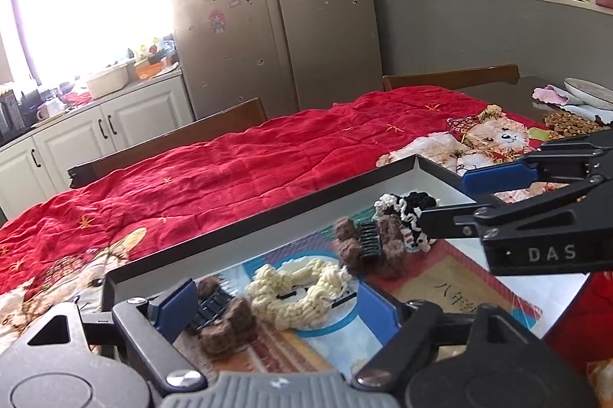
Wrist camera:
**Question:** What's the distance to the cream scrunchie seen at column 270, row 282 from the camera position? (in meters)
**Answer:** approximately 0.221 meters

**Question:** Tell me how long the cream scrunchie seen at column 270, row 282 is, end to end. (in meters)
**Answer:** approximately 0.063 meters

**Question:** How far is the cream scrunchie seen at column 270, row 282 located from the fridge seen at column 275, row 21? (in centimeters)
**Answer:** approximately 128.6 centimeters

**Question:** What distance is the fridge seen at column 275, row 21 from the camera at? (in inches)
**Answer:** approximately 47.6 inches

